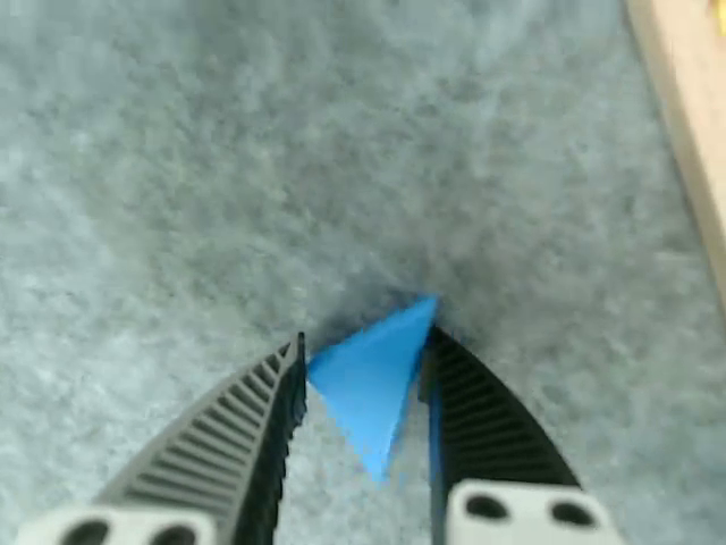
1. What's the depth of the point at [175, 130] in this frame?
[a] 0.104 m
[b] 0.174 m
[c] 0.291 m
[a]
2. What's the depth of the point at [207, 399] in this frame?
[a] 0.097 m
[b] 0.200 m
[a]
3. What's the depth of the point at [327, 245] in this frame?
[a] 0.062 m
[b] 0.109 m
[b]
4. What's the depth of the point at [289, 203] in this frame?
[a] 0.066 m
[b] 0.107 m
[b]
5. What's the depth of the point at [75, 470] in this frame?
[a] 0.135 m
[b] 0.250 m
[a]
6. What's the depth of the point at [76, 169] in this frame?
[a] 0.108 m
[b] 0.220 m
[a]
